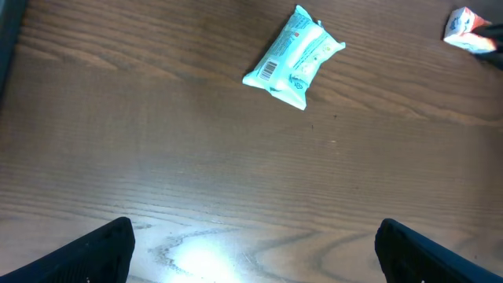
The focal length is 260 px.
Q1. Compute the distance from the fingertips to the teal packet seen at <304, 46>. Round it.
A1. Close to 28 cm.

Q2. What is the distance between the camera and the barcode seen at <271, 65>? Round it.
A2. Roughly 31 cm.

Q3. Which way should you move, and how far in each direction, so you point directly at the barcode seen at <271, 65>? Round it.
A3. 2 cm to the right and 2 cm up, then it's aligned.

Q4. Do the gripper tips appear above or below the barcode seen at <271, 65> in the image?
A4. The gripper tips appear below the barcode seen at <271, 65> in the image.

